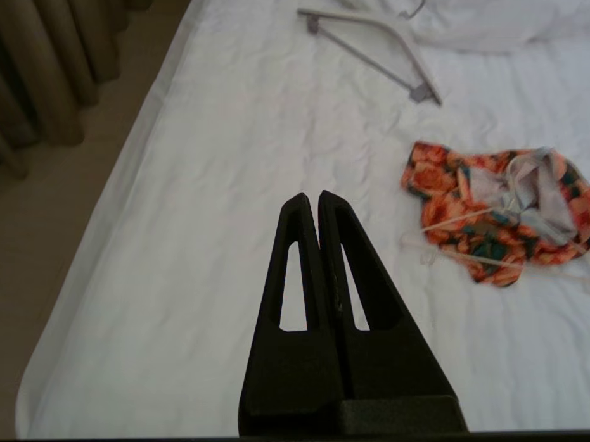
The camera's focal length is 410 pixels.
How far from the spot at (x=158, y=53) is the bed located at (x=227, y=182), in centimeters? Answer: 136.5 cm
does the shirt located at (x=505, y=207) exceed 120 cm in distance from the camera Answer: no
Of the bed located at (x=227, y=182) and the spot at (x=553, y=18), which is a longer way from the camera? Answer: the spot at (x=553, y=18)
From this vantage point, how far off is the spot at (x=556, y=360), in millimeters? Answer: 681 mm
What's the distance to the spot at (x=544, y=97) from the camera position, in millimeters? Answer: 1027 mm
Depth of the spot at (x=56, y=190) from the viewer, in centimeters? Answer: 140.5 cm
